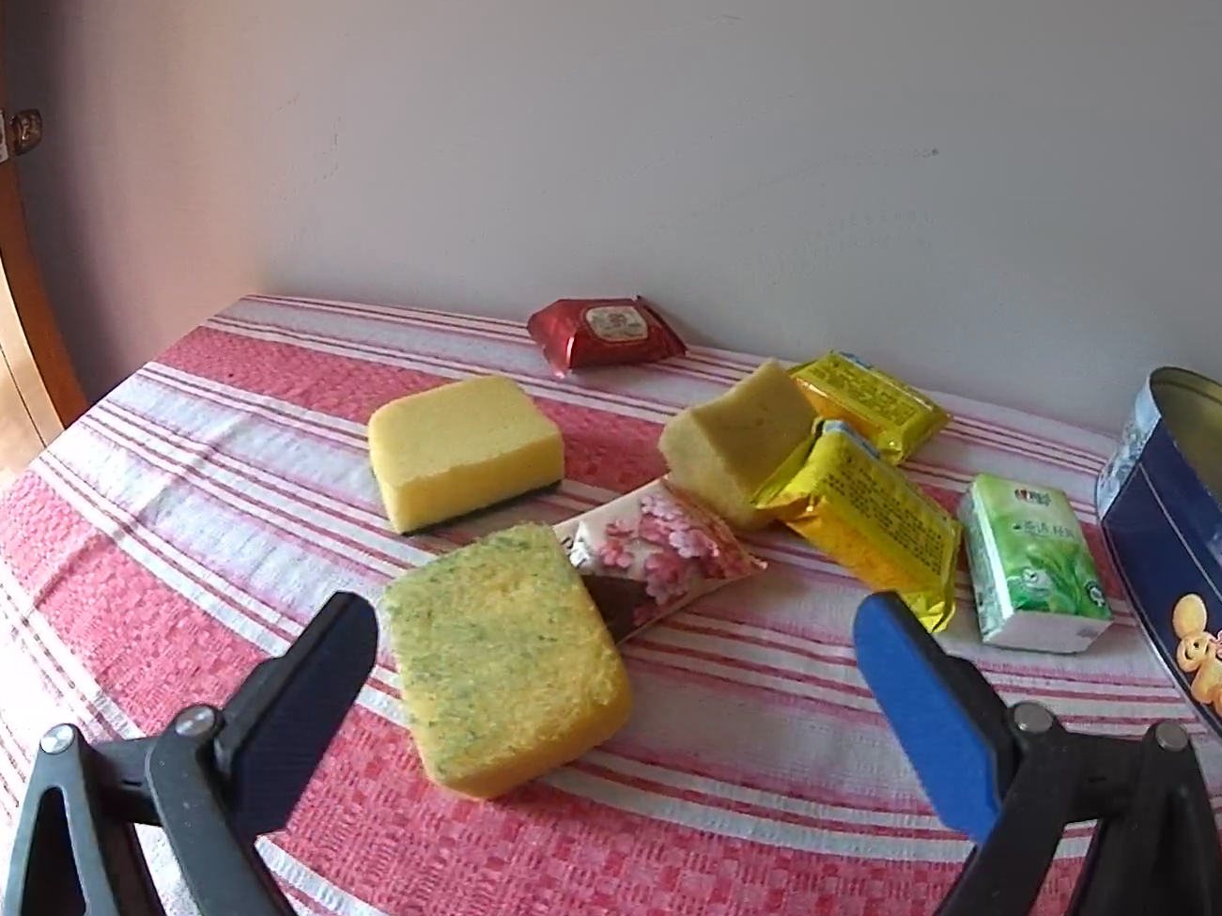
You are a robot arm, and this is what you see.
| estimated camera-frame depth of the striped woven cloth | 0.119 m |
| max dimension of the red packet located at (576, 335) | 0.070 m |
